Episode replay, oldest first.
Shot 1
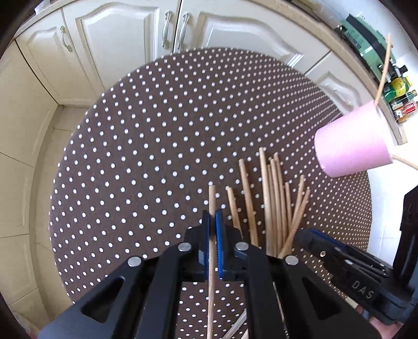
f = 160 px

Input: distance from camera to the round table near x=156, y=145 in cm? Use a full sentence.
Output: From the lens, the round table near x=156, y=145 is about 13.7 cm away.
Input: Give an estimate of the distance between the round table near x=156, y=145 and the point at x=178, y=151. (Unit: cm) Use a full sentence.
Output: A straight line from the round table near x=156, y=145 to the point at x=178, y=151 would be 2.1 cm long.
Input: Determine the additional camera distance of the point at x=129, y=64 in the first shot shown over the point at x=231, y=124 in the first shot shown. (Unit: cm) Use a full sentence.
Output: The depth of the point at x=129, y=64 in the first shot shown minus the depth of the point at x=231, y=124 in the first shot shown comes out to 26.9 cm.
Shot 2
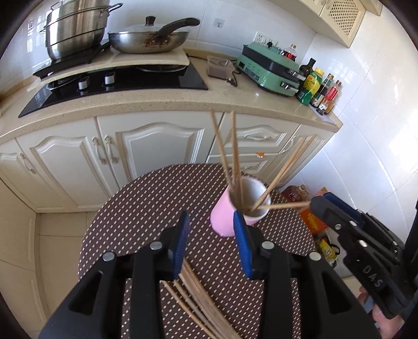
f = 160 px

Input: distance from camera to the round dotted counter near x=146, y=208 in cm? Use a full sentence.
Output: The estimated depth of the round dotted counter near x=146, y=208 from the camera is 30.8 cm.
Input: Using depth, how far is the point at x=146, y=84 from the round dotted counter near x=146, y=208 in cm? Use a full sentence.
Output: The real-world distance between the point at x=146, y=84 and the round dotted counter near x=146, y=208 is approximately 38.1 cm.
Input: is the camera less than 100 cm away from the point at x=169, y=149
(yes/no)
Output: Yes.
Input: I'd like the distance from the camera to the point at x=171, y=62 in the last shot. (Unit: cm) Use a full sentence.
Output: The distance between the lens and the point at x=171, y=62 in the last shot is 40.9 cm.
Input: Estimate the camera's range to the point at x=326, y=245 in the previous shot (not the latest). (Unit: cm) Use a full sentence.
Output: From where the picture was taken, the point at x=326, y=245 in the previous shot (not the latest) is about 10.0 cm away.
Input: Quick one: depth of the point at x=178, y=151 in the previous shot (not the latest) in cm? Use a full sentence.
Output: Relative to the camera, the point at x=178, y=151 in the previous shot (not the latest) sits at a depth of 14.1 cm.
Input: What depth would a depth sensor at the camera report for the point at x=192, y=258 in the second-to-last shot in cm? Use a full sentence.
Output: The scene depth at the point at x=192, y=258 in the second-to-last shot is 7.4 cm.
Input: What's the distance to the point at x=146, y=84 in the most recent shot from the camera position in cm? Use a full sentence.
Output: The picture puts the point at x=146, y=84 in the most recent shot at a depth of 42.2 cm.
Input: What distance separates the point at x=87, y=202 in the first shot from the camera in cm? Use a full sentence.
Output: The distance from the camera to the point at x=87, y=202 in the first shot is 11.1 cm.
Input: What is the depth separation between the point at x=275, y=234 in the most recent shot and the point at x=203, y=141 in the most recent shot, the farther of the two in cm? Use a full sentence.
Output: The point at x=203, y=141 in the most recent shot sits deeper in the scene than the point at x=275, y=234 in the most recent shot, by 24.9 cm.
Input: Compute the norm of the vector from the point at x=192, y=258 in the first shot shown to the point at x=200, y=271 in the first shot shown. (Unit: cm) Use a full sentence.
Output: Taking depth into account, the point at x=192, y=258 in the first shot shown and the point at x=200, y=271 in the first shot shown are 0.9 cm apart.
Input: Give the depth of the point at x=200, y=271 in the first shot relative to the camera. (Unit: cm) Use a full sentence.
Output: The point at x=200, y=271 in the first shot lies at roughly 6.6 cm from the camera.
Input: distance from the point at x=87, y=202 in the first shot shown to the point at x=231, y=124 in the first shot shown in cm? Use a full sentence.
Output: The distance of the point at x=87, y=202 in the first shot shown from the point at x=231, y=124 in the first shot shown is about 16.1 cm.
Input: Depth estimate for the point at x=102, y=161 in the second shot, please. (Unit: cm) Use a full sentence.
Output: The depth of the point at x=102, y=161 in the second shot is 50.6 cm.
